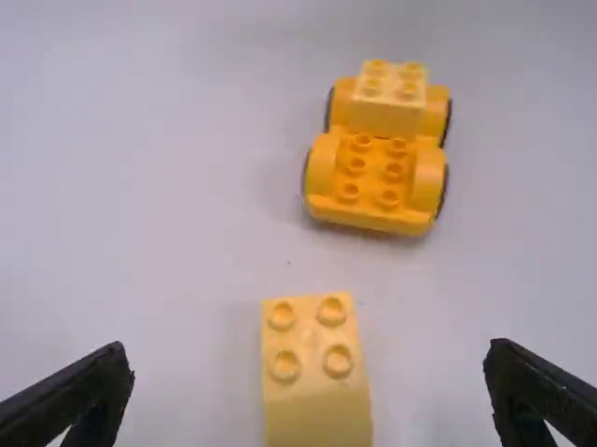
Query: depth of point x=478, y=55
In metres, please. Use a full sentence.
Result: The camera's distance to point x=478, y=55 comes out to 0.252 m.
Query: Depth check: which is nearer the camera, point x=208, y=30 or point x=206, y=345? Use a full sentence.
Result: For point x=208, y=30 versus point x=206, y=345, closer to the camera is point x=206, y=345.
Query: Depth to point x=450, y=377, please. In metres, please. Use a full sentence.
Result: Point x=450, y=377 is at a depth of 0.127 m.
